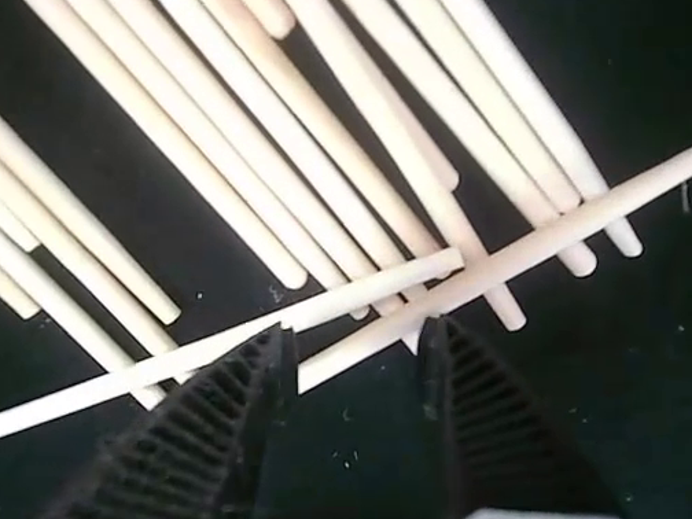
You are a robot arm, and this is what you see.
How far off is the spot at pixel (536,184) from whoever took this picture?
~12.7 centimeters

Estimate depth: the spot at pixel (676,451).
~15.8 centimeters

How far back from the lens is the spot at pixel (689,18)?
~11.2 centimeters

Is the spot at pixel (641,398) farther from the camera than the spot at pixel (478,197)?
yes

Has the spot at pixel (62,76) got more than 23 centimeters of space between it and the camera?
no

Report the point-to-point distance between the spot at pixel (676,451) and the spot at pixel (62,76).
~16.6 centimeters

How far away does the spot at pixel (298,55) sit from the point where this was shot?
~11.8 centimeters

